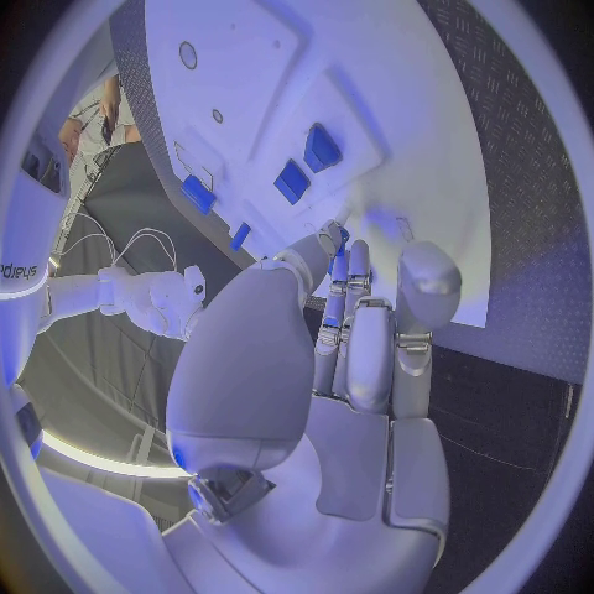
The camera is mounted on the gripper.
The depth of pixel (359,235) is 0.148 m.
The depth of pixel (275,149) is 0.117 m.
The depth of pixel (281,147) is 0.112 m.
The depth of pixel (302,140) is 0.098 m.
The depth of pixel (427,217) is 0.090 m.
